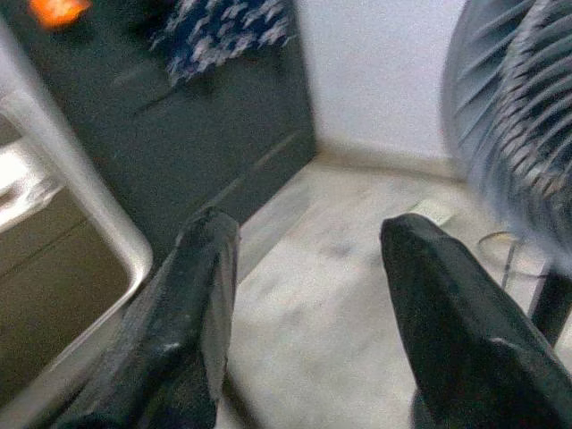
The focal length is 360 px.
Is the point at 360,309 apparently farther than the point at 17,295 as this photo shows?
Yes

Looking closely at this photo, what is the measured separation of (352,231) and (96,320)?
0.81 meters

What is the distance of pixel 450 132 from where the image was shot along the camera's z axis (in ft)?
0.81

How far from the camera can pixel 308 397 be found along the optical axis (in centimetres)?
74.5

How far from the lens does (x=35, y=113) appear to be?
0.957 ft

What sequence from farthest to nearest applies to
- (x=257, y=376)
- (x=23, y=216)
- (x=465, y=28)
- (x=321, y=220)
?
1. (x=321, y=220)
2. (x=257, y=376)
3. (x=23, y=216)
4. (x=465, y=28)

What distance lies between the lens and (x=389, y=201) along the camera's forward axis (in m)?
1.12

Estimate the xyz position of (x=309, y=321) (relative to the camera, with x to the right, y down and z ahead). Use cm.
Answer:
(5.7, 25.7, 86.2)

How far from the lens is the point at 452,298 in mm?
65

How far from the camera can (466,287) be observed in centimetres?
6.6

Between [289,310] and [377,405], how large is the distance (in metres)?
0.28

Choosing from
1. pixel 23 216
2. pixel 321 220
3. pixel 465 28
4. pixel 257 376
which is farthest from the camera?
pixel 321 220

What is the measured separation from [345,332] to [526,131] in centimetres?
68.1

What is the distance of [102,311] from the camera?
13.04 inches

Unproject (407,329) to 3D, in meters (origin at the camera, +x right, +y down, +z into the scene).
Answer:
(0.029, 0.027, 0.085)

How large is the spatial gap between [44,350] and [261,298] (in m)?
0.66

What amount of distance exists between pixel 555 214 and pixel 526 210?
1.6 cm

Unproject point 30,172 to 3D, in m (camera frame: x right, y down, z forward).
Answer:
(-0.199, -0.031, 0.284)

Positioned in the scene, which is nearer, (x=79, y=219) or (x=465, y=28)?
(x=465, y=28)

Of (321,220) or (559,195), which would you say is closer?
(559,195)

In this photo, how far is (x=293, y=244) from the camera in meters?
1.05

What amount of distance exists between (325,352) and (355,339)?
0.07 m

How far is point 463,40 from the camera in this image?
0.22 m
